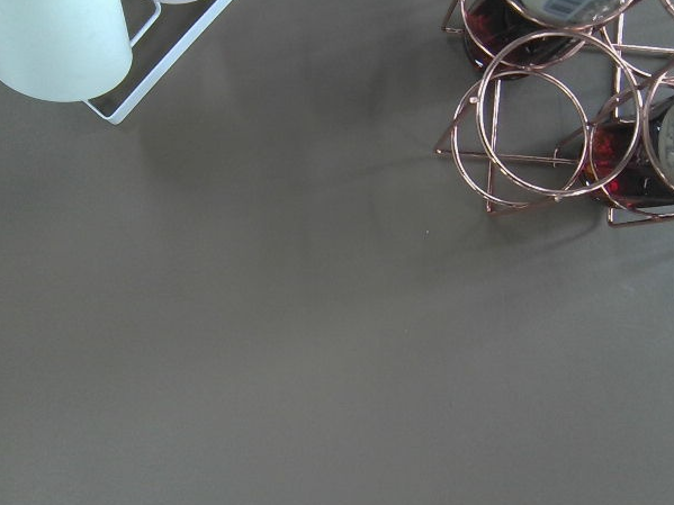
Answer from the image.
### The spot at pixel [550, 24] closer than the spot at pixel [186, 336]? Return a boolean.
True

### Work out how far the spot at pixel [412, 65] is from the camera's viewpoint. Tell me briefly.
About 388 mm from the camera.

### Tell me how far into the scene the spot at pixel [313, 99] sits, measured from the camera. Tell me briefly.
About 387 mm from the camera.

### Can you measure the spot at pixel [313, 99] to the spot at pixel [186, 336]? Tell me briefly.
About 197 mm.

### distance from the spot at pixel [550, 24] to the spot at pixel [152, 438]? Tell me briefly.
About 375 mm.

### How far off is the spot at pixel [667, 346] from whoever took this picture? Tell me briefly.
It's 384 mm away.

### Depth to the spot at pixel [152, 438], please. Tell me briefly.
Its depth is about 380 mm.

